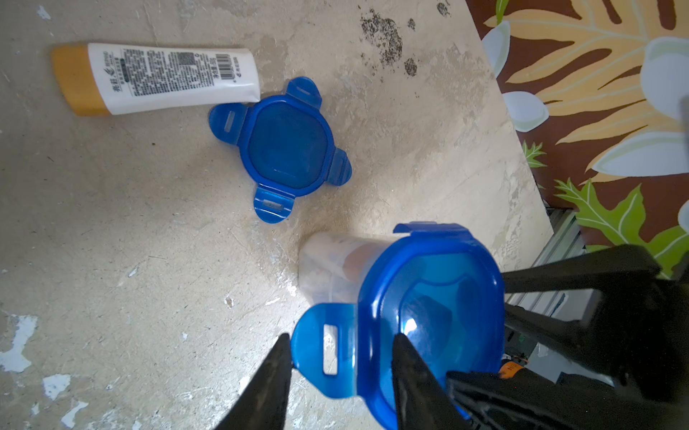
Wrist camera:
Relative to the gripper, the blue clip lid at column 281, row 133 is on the left.
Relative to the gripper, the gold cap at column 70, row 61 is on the left.
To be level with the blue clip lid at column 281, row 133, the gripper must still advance 16.1 centimetres.
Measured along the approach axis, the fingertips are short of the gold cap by 11.0 centimetres.
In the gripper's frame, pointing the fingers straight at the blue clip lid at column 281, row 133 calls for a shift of 5.5 centimetres left and 4.9 centimetres up.
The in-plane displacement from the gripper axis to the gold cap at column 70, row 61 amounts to 16.8 centimetres left and 9.9 centimetres up.
